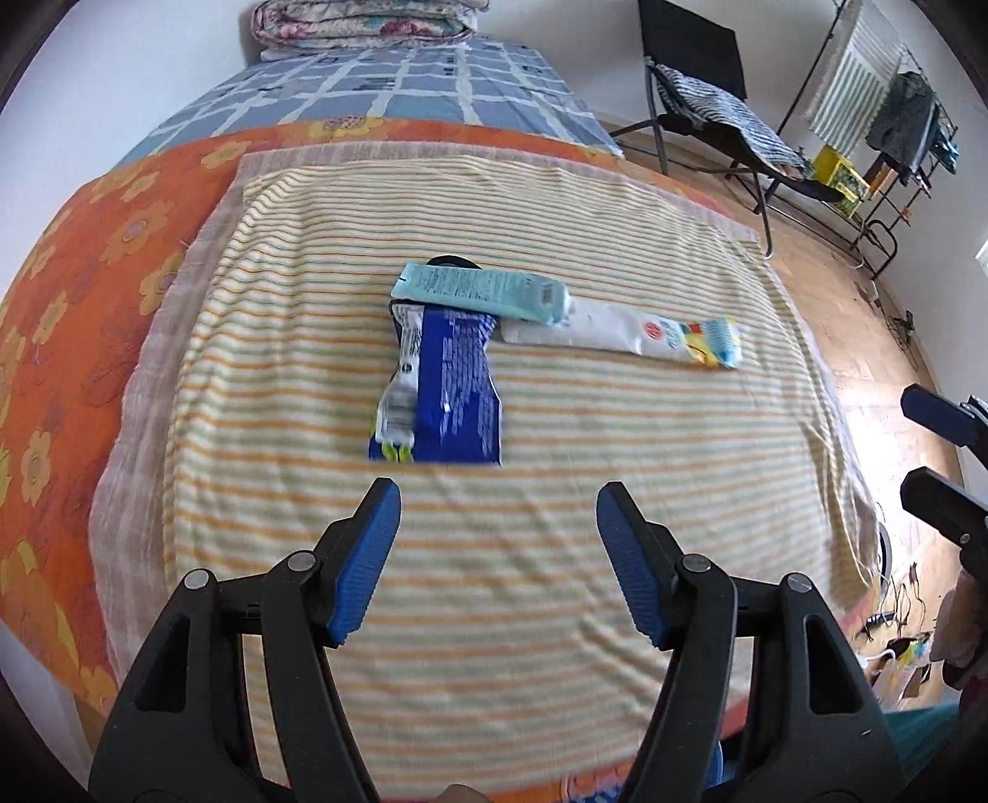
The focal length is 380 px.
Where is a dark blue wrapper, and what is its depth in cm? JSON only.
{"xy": [454, 386], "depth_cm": 18.8}
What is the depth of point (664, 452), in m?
0.212
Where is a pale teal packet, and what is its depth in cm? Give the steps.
Position in the image: (482, 291)
Edge pixels: (400, 276), (570, 304)
Size in the image = √((570 - 400)² + (304 - 276)²) = 172 px
Actual size ≈ 10.4 cm
Depth = focal length × actual size / size in the image = 380 × 10.4 / 172 = 23.0 cm
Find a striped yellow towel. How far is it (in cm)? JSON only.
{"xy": [556, 556], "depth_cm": 17.1}
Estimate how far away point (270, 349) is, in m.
0.191
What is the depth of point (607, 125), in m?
1.351
